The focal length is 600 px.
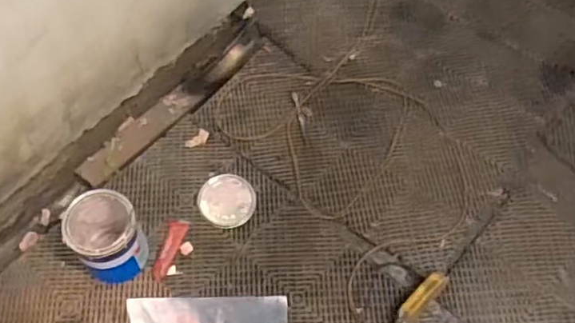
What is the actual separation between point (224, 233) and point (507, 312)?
739 millimetres

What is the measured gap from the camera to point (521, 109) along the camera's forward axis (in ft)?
5.761

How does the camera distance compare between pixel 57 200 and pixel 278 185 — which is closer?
pixel 278 185

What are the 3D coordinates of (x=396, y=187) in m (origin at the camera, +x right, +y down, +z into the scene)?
(0.295, 0.072, 1.652)

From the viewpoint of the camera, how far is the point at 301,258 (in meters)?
1.532

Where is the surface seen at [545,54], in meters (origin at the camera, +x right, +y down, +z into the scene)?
(0.773, -0.320, 1.853)

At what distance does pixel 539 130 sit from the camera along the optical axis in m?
1.742

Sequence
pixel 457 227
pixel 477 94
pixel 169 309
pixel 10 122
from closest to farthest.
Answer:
pixel 169 309, pixel 10 122, pixel 457 227, pixel 477 94

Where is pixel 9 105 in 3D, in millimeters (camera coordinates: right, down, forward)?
(-662, -132, 1422)

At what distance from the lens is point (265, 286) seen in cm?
150.7

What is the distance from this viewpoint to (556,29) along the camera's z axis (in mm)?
1853

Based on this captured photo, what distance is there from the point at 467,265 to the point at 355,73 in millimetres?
636

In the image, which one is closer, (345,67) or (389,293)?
(389,293)

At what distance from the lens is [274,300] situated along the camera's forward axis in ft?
1.500

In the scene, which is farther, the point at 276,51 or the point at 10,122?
the point at 276,51

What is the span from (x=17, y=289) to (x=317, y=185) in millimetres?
819

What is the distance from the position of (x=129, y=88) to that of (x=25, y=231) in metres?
0.536

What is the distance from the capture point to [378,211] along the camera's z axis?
1616 millimetres

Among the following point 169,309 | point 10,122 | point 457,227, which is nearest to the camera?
point 169,309

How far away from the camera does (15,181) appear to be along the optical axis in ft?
5.199

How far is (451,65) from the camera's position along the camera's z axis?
182.2cm

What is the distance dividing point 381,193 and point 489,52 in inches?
22.10

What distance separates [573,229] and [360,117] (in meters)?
0.636
